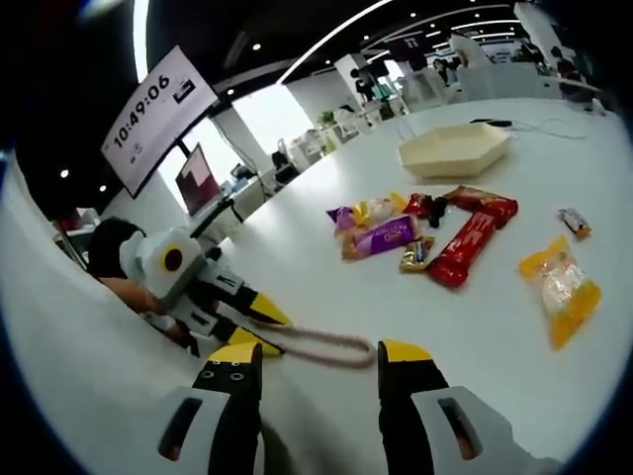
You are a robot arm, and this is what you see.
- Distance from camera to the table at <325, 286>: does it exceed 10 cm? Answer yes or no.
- yes
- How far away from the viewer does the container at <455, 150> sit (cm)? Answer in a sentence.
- The range from the camera to the container at <455, 150> is 28.8 cm.
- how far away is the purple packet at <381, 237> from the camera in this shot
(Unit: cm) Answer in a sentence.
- The camera is separated from the purple packet at <381, 237> by 20.8 cm.
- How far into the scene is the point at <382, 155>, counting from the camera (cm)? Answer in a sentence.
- Measured from the camera, the point at <382, 155> is 47.3 cm away.
